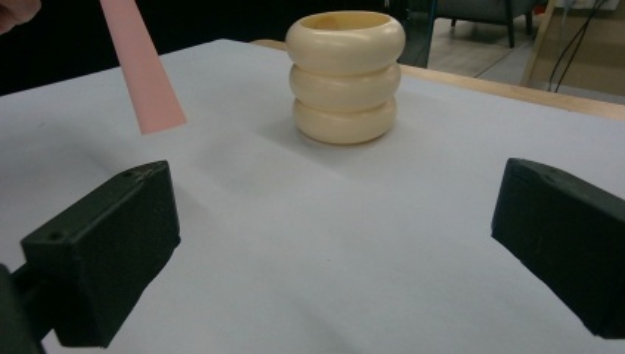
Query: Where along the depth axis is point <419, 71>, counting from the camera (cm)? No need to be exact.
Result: 50 cm or so.
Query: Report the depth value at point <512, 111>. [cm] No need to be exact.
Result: 34 cm.
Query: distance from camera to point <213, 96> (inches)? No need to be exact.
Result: Its depth is about 16 in.
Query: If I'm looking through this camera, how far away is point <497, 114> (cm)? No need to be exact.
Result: Estimated at 33 cm.
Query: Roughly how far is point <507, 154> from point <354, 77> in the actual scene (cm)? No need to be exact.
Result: It comes to 15 cm.
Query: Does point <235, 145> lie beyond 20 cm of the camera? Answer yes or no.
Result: Yes
